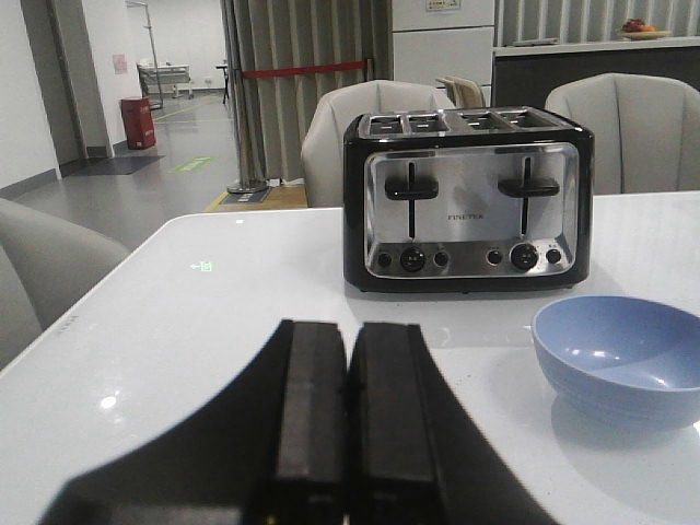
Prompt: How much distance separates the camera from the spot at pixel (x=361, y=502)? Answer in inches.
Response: 2.8 in

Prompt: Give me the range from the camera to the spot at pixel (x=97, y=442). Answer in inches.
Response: 15.5 in

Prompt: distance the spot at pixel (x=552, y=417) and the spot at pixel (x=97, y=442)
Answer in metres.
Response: 0.332 m

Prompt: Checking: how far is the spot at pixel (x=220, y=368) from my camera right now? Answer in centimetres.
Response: 47.6 cm

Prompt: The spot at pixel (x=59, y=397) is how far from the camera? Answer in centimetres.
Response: 44.7 cm

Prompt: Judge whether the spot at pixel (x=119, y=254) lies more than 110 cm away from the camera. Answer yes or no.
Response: No

